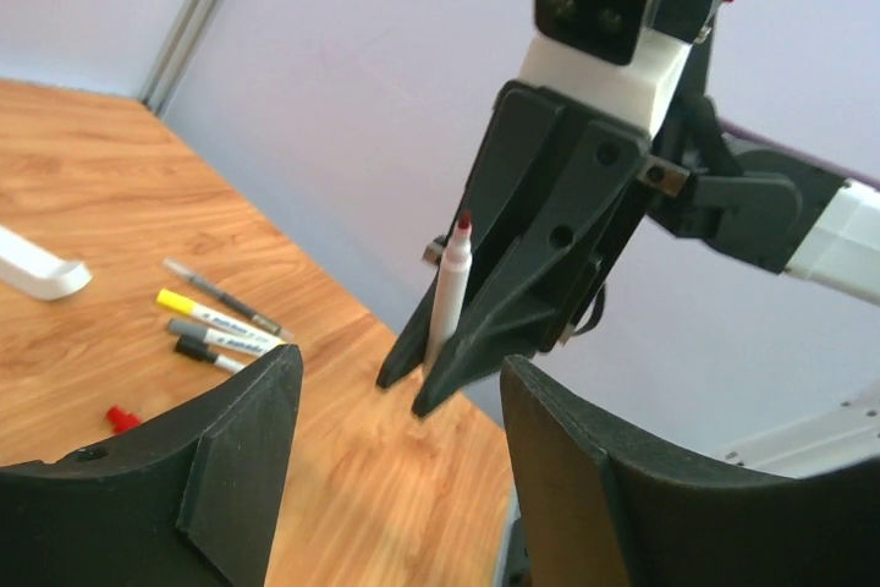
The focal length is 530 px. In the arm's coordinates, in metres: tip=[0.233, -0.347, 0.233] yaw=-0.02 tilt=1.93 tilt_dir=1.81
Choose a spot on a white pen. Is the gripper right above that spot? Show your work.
White pen: at (455, 263)
Going straight down, the gripper lands: below the image
Gap right in the image ≈ 0.002 m
Gap up in the image ≈ 0.024 m
Image right, in the arm's axes = (cos(yaw), sin(yaw)) = (cos(-0.02), sin(-0.02)) = (1.000, -0.020)
Image up, in the arm's axes = (-sin(yaw), cos(yaw)) = (0.020, 1.000)
Move = gap right · image right + gap up · image up = 0.002 · (1.000, -0.020) + 0.024 · (0.020, 1.000) = (0.002, 0.024) m
New position = tip + move = (0.233, -0.347) + (0.002, 0.024) = (0.235, -0.323) m
Distance to move = √(0.002² + 0.024²) = 0.024 m
Lined up (within 0.02 m)? 0.024 ≥ 0.02, so no
